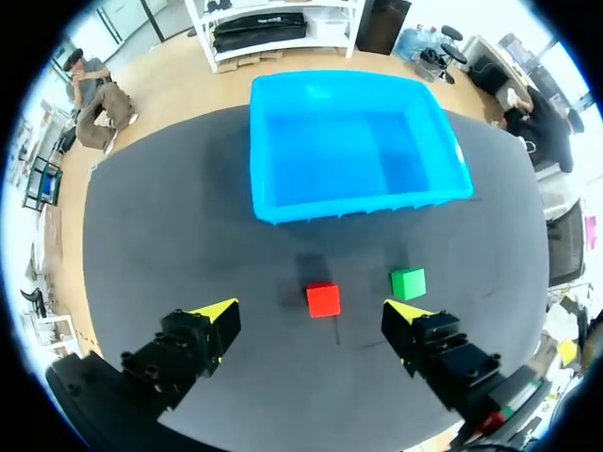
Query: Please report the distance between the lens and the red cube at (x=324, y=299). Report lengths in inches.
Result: ~7.1 inches.
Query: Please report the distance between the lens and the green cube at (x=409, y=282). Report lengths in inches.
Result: ~7.4 inches.
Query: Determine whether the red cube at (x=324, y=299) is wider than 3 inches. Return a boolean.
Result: False
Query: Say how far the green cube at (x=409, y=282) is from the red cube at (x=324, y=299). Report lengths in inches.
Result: ~3.6 inches.
